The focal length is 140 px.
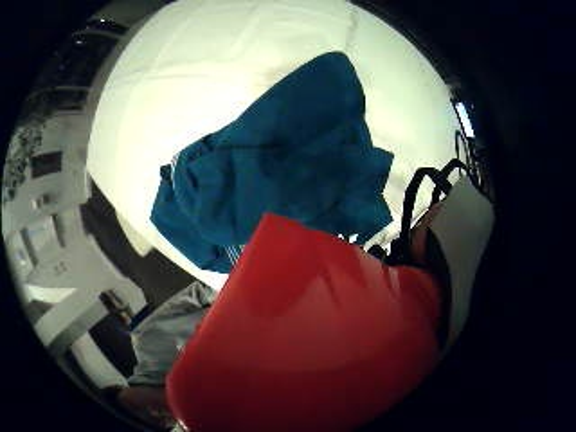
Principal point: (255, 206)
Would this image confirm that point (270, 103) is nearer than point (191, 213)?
Yes

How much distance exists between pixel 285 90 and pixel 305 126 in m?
0.048

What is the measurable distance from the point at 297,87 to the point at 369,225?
0.209 metres

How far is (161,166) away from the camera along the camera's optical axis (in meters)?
0.216

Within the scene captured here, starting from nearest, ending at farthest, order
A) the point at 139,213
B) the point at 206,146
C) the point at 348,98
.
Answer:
the point at 348,98, the point at 206,146, the point at 139,213

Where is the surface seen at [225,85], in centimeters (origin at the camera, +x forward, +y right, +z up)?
(15.8, -4.3, 17.6)

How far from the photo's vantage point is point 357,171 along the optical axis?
0.491ft

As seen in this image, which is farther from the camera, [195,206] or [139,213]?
[139,213]

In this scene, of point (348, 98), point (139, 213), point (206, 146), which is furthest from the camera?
point (139, 213)

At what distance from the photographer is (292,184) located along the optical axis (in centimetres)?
16.5

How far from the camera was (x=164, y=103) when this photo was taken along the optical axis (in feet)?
0.609

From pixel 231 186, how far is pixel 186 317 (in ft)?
1.823

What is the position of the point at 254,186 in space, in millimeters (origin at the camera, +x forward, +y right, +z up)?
(169, -1, 25)

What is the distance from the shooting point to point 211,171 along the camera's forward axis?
170 millimetres

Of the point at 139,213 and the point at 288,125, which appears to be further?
the point at 139,213

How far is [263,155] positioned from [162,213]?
22.0 centimetres

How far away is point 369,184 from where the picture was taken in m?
0.156

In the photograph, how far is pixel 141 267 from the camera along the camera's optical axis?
1.370m

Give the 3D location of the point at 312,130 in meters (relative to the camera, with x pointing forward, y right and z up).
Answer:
(0.147, 0.068, 0.092)

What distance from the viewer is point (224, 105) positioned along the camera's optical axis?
0.550ft

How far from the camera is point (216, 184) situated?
0.174 m

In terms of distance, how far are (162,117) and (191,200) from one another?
169 millimetres

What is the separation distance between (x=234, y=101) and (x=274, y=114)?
0.233ft
